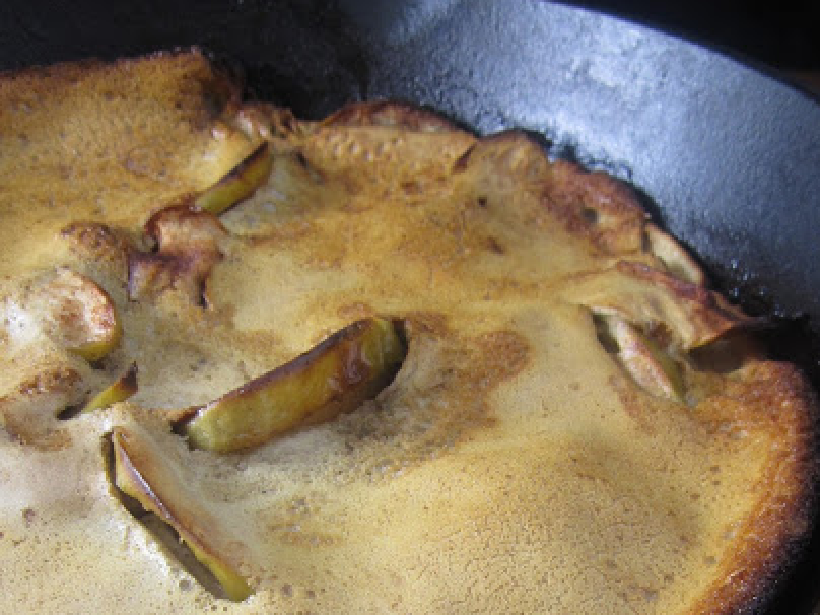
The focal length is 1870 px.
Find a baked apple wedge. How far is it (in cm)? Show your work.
Location: (301, 388)
Opposite edges: (189, 441), (402, 339)
Apparent size = √((402 − 189)² + (441 − 339)²) = 236 px
Physical size ≈ 5.2 cm
Distance = focal length × physical size ÷ apparent size = 1870 × 5.2 ÷ 236 = 41.2 cm
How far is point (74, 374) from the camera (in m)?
0.41
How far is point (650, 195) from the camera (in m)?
0.50
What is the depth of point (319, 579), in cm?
37.8
